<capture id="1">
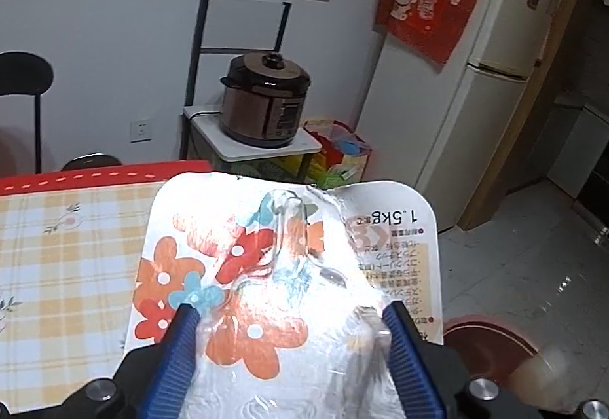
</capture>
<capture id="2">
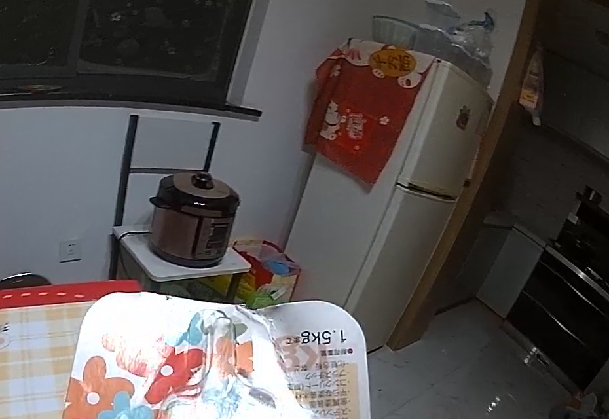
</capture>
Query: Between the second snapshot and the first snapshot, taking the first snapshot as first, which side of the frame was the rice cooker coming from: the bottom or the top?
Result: the top
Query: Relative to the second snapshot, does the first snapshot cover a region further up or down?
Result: down
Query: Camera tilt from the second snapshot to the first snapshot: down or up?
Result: down
